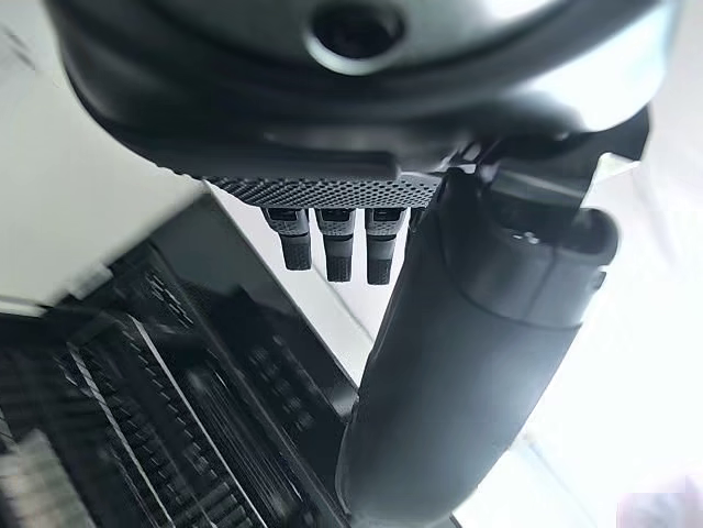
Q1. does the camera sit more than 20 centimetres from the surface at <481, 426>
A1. No.

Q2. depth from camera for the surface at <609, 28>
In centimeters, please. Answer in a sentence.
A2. The surface at <609, 28> sits about 4.1 centimetres away.

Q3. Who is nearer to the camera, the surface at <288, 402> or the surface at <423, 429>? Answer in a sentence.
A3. It looks like the surface at <423, 429> is nearer.

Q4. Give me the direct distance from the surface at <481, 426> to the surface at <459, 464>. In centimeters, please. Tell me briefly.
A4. Around 1.5 centimetres.

